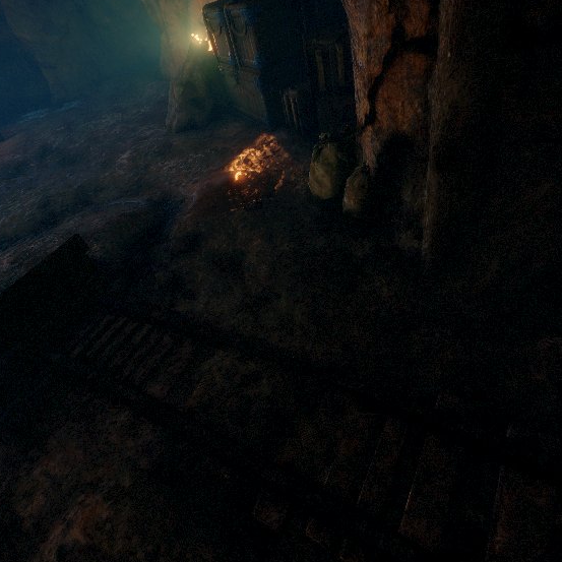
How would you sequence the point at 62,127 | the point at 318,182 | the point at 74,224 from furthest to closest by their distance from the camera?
the point at 62,127 → the point at 74,224 → the point at 318,182

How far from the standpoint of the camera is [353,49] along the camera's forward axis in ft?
9.62

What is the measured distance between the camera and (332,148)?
3.55m

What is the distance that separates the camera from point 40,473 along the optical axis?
226 centimetres

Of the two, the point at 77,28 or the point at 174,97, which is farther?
the point at 77,28

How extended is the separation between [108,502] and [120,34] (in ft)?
62.8

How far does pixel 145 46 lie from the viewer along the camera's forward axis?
53.4 feet

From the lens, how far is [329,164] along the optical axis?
361 cm

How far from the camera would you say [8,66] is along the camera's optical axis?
570 inches

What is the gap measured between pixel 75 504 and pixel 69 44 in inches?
670

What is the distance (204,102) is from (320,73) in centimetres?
360

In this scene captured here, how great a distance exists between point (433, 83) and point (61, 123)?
1284 centimetres

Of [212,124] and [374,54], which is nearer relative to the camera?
[374,54]

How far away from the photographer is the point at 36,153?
9.18 m

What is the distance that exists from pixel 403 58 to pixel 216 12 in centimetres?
512

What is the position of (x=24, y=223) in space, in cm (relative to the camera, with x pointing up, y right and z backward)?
(100, -445, -563)

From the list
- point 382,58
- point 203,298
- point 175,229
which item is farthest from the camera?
point 175,229

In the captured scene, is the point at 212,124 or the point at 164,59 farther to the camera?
the point at 164,59

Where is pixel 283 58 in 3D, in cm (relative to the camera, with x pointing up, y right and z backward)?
(368, 3, -553)

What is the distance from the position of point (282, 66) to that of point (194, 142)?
2.11 meters

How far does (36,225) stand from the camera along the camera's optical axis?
5.51 m

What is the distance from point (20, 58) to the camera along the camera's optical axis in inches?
573

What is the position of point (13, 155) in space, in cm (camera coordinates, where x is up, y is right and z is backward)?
(361, -774, -945)
